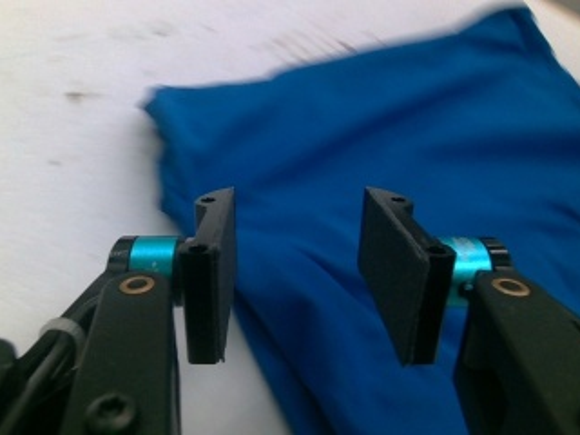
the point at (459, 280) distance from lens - 8 centimeters
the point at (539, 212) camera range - 22 centimeters
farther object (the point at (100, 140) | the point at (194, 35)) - the point at (194, 35)
